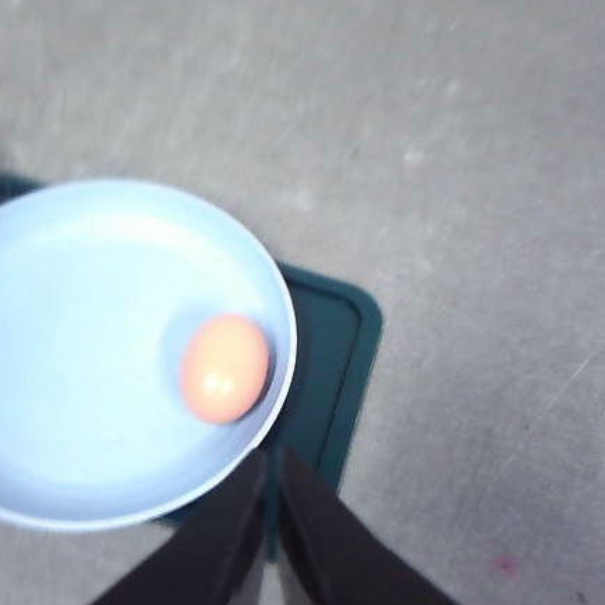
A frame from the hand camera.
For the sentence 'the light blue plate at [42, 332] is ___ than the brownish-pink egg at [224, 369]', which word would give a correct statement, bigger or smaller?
bigger
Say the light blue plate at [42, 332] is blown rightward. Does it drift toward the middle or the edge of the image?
the middle
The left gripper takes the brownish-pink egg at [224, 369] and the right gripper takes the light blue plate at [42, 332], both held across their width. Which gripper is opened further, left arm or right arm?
right arm
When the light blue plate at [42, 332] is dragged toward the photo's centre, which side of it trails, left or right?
left
